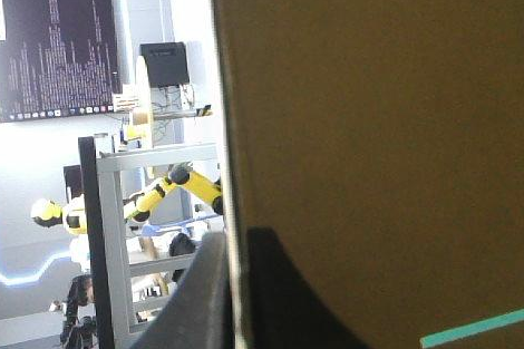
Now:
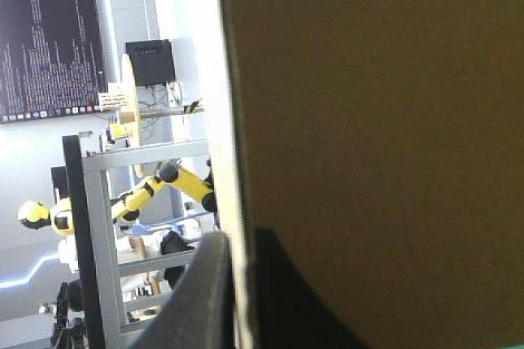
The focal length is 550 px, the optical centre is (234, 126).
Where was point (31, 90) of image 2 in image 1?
[47, 89]
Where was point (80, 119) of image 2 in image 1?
[94, 119]
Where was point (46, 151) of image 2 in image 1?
[59, 149]
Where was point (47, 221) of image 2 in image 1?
[59, 219]
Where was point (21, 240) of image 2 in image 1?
[33, 237]
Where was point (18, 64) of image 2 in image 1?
[34, 63]
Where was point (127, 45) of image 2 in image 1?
[142, 46]
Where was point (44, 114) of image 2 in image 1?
[58, 113]
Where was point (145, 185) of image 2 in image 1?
[156, 186]
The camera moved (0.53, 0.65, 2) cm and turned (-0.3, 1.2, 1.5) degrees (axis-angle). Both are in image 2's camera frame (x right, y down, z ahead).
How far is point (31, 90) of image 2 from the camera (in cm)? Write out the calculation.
Same point in image 1: (47, 89)
Lens distortion: small
Without the rotation = (47, 89) rotated by (0.3, -1.2, -1.5) degrees = (33, 91)
Parallax in x = 33 - 31 = 2 px, too small to triangulate
Depth by eye ≈ 538.4 cm
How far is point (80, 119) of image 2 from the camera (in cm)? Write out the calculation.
Same point in image 1: (94, 119)
Lens distortion: small
Without the rotation = (94, 119) rotated by (0.3, -1.2, -1.5) degrees = (81, 120)
Parallax in x = 81 - 80 = 1 px, too small to triangulate
Depth by eye ≈ 550.3 cm
